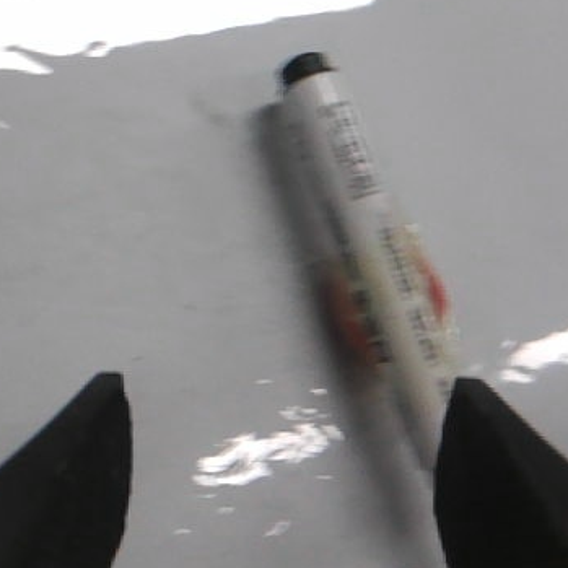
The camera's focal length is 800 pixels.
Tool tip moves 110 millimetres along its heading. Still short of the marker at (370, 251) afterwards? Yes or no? no
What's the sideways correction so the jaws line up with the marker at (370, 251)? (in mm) right: 21 millimetres
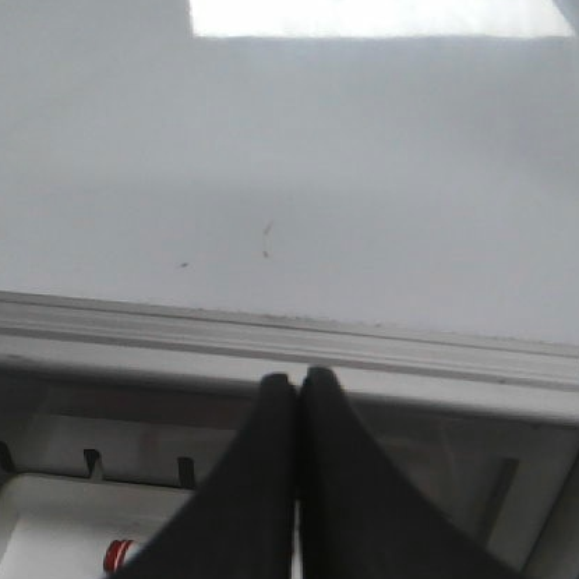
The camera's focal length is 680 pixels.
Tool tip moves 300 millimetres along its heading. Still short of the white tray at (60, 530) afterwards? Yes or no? no
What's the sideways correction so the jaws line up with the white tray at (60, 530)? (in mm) left: 105 millimetres
